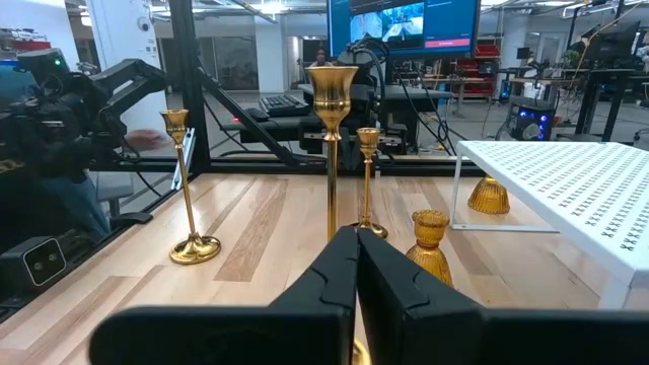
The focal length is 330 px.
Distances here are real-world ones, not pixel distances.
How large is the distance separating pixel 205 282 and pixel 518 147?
426mm

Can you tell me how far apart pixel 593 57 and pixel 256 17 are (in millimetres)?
3742

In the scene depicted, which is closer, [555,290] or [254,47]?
[555,290]

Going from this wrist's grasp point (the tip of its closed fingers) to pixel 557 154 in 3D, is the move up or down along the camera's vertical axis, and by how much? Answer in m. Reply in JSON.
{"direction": "up", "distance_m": 0.056}

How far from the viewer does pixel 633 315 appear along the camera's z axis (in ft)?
0.12

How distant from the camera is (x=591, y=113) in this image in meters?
3.53

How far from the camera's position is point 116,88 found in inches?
31.58

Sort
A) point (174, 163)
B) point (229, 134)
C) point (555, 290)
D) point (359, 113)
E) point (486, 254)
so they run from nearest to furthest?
point (555, 290) < point (486, 254) < point (359, 113) < point (174, 163) < point (229, 134)

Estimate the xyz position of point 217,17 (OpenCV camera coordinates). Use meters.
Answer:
(-1.293, -2.011, 3.950)

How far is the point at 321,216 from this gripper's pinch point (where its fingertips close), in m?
0.44

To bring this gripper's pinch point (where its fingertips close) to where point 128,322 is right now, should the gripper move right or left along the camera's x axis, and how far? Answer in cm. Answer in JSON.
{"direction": "left", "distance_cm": 3.2}

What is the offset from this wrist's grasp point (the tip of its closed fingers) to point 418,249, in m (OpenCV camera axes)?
(0.088, 0.050, 0.242)

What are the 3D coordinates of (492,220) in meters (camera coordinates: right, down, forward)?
(0.267, 0.056, 0.528)

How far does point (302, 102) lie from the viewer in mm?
1135

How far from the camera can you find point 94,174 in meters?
0.75

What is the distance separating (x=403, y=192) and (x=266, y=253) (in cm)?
31.8

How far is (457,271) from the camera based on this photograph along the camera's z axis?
40.3 centimetres

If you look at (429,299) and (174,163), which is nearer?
(429,299)

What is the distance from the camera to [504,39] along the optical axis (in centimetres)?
398.6

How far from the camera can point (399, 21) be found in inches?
41.33

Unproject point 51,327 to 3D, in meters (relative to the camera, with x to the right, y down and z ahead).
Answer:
(-0.265, 0.138, 0.318)

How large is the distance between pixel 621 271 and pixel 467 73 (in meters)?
4.53

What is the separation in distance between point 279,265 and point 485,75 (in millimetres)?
4487

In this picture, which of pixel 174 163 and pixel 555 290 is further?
pixel 174 163

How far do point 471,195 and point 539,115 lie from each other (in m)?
3.33

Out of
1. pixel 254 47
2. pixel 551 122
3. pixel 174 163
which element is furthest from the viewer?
pixel 254 47

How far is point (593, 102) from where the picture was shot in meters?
3.51
